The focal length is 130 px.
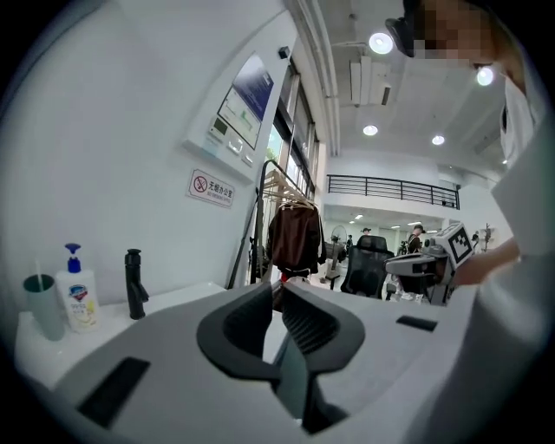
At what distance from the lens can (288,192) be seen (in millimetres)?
1090

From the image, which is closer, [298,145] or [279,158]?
[279,158]

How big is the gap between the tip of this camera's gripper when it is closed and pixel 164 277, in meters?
0.501

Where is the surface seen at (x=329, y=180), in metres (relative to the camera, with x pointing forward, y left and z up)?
(5.300, -2.275, 1.681)

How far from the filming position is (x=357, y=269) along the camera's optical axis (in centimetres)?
133.2

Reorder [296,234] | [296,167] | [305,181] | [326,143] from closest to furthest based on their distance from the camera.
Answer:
[296,234] → [296,167] → [305,181] → [326,143]

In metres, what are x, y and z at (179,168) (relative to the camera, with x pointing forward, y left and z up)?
(0.387, 0.343, 0.182)

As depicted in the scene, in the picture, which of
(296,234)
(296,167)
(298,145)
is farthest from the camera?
(296,167)

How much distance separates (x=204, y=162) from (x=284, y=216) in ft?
3.455

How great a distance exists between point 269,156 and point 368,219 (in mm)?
5322

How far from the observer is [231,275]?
0.696 meters

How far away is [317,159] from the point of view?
4.564m

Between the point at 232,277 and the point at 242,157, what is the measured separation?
0.642 metres

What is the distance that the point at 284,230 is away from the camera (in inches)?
55.47

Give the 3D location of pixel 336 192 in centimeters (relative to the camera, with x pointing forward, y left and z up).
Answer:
(518.8, -256.2, 117.0)

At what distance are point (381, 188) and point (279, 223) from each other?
541.5 cm

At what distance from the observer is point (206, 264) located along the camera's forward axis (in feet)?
1.769

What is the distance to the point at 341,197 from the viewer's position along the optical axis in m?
5.139

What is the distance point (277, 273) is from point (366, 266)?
1.331m

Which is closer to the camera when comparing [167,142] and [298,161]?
[167,142]

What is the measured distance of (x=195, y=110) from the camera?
0.367 meters

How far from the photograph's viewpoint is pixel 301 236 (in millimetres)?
1270

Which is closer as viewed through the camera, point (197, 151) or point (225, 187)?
point (197, 151)

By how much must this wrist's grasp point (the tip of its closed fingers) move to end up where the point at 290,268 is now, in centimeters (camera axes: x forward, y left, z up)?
(119.4, -13.4, -45.3)

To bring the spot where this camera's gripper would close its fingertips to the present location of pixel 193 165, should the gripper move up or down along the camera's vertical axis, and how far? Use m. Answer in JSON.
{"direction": "up", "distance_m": 0.264}

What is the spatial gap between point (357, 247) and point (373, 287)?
0.497 meters

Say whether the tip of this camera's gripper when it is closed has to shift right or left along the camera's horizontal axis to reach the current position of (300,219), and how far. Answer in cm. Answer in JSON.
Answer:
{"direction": "right", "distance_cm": 23.9}
